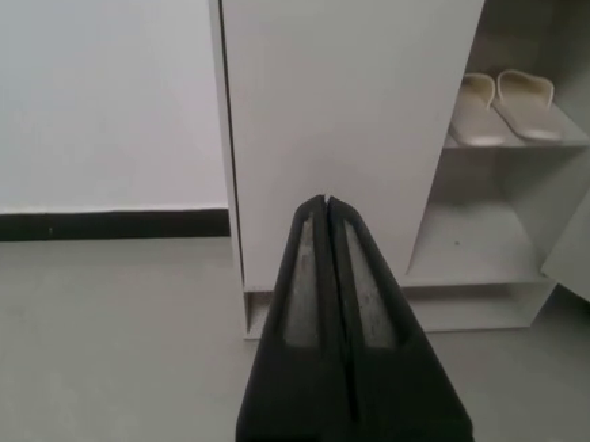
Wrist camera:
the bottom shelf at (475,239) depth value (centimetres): 81
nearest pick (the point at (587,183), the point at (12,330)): point at (587,183)
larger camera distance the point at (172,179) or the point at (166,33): point at (172,179)
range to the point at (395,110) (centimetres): 51
